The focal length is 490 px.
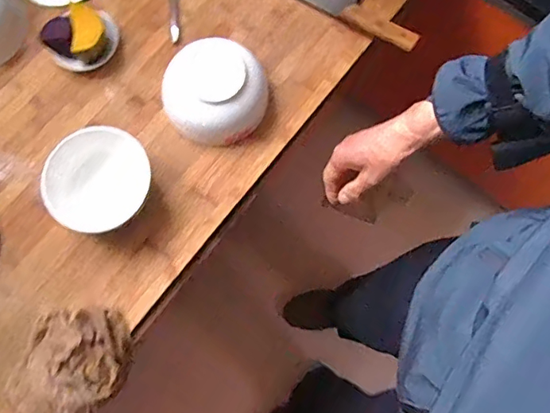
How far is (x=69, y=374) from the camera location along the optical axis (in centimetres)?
58.1

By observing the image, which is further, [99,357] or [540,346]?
[99,357]

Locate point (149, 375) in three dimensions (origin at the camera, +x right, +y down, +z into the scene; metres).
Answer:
(-0.359, 0.476, 1.411)

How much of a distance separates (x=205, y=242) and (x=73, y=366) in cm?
21.5

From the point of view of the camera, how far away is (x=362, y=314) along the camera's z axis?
104.9 cm

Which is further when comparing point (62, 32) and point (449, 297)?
point (62, 32)

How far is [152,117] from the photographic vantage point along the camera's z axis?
670mm

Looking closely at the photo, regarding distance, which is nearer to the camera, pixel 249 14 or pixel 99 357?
pixel 99 357

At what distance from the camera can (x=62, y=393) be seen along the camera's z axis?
0.576m

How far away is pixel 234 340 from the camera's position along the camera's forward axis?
4.663 feet

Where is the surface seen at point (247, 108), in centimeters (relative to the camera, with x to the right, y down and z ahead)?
(-3.7, -12.9, 63.9)

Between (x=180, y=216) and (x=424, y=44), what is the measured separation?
58.6 cm

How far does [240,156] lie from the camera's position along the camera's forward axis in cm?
67.8

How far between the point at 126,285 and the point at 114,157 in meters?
0.167

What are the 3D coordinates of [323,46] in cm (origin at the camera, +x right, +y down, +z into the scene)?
(7.1, -23.5, 71.3)

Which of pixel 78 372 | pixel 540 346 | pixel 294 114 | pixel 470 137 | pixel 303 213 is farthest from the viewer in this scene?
pixel 303 213

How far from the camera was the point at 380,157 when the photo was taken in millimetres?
569

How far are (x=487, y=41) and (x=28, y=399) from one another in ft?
2.947

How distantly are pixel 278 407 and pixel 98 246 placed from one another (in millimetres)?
929

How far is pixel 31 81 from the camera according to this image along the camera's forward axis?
2.195 feet

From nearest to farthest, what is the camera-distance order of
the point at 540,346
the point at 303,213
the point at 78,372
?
the point at 540,346, the point at 78,372, the point at 303,213

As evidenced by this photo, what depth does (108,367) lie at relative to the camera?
1.966ft

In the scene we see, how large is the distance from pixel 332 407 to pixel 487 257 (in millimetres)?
986
